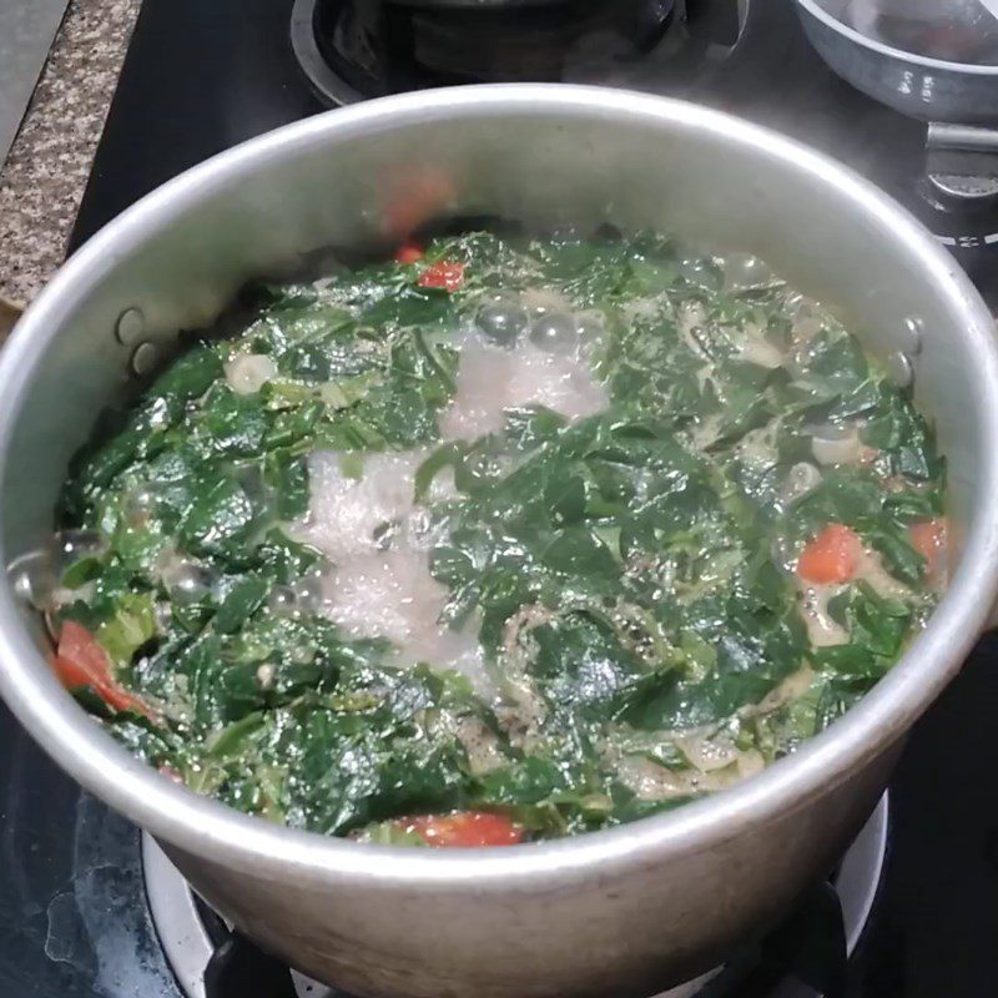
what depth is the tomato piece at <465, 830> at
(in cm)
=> 40.5 centimeters
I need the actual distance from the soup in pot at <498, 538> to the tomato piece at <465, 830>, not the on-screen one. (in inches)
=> 3.1 inches
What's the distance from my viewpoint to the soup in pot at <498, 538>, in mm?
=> 452 millimeters
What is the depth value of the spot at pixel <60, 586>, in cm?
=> 44.4 centimeters
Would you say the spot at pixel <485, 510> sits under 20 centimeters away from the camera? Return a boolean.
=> false
